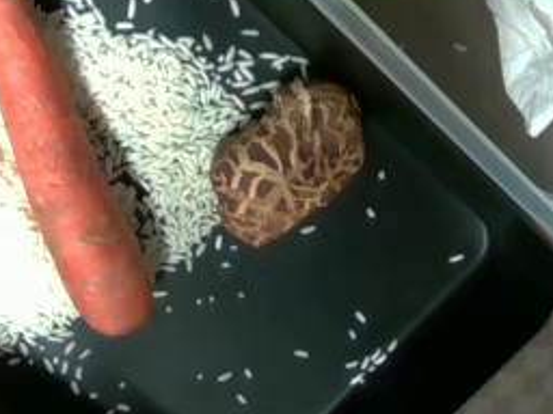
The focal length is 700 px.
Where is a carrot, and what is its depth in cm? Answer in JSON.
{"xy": [89, 236], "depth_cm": 22.8}
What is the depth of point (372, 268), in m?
0.28
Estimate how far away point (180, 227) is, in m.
0.26
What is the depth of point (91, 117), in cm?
24.3
